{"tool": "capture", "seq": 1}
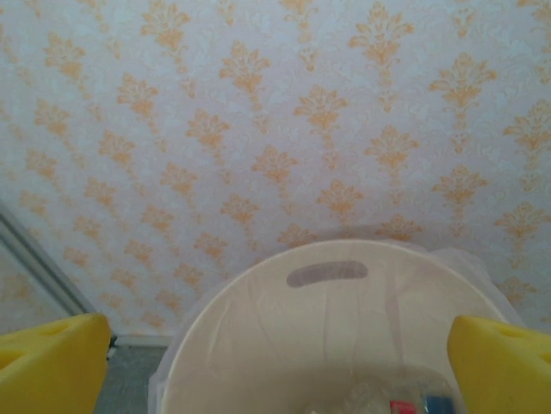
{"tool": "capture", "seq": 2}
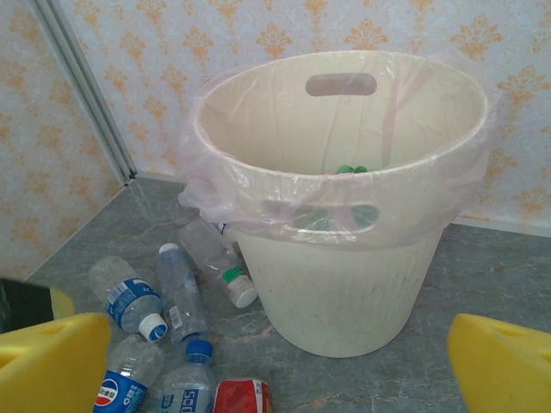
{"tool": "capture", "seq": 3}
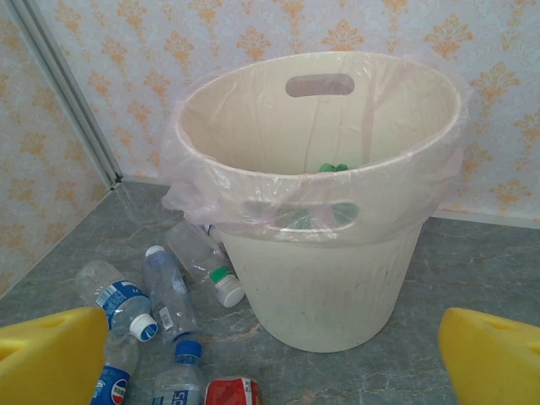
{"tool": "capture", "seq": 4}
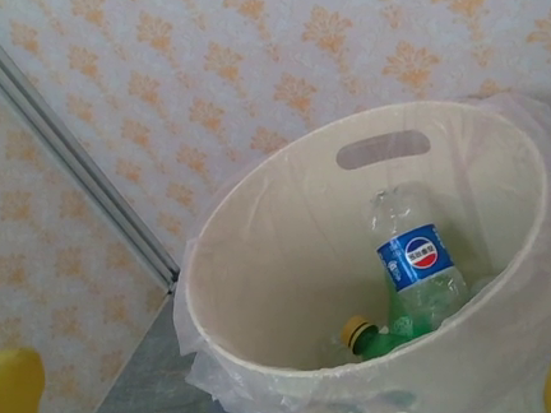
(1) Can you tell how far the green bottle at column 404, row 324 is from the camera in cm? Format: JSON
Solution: {"answer_cm": 45.0}
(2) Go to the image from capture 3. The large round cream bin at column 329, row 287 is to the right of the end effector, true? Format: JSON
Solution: {"answer": true}
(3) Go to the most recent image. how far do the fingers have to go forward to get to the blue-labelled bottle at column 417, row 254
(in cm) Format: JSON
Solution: {"answer_cm": 28.9}
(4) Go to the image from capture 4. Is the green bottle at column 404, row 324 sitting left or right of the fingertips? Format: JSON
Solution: {"answer": "right"}
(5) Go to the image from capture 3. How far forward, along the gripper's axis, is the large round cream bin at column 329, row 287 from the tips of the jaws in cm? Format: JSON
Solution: {"answer_cm": 17.5}
